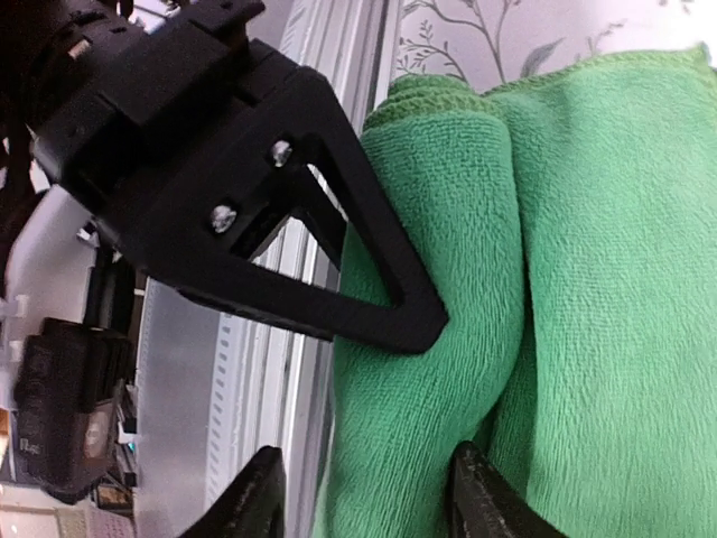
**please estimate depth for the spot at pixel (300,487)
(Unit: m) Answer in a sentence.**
The spot at pixel (300,487) has a depth from the camera of 0.196 m.

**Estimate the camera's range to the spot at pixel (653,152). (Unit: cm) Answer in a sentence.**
The spot at pixel (653,152) is at a depth of 7.9 cm.

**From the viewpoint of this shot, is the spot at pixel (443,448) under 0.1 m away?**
yes

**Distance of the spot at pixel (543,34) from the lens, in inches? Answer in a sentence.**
The estimated depth of the spot at pixel (543,34) from the camera is 4.9 in.

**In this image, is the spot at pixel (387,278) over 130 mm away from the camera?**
no

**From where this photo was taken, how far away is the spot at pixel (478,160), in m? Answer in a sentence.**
The spot at pixel (478,160) sits 0.089 m from the camera.

